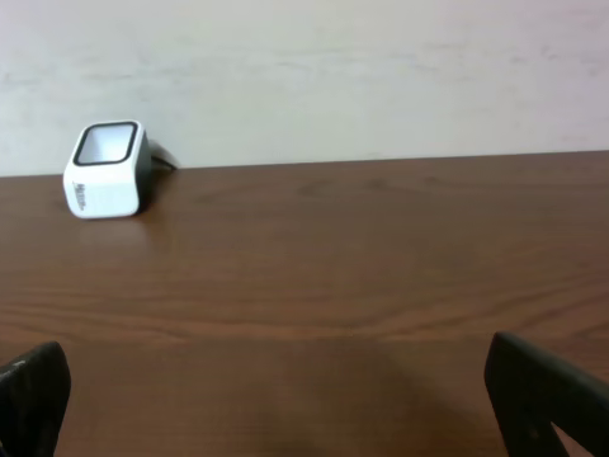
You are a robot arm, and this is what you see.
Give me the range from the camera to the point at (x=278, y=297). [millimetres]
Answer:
Roughly 360mm from the viewpoint.
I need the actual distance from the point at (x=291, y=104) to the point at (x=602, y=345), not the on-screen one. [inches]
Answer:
It comes to 16.7in.
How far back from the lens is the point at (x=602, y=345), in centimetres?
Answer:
Looks like 31.2cm.
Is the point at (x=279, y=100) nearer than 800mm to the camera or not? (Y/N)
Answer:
Y
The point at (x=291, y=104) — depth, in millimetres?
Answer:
The depth is 563mm.
